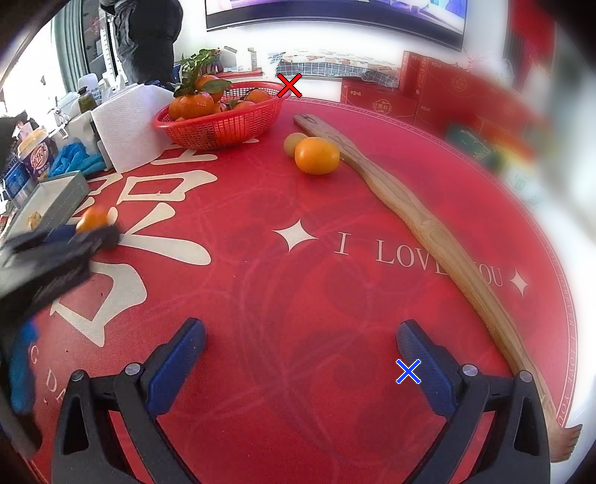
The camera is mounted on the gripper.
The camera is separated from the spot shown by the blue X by 10 cm.
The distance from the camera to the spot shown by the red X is 116 cm.
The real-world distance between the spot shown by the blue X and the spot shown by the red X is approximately 155 cm.
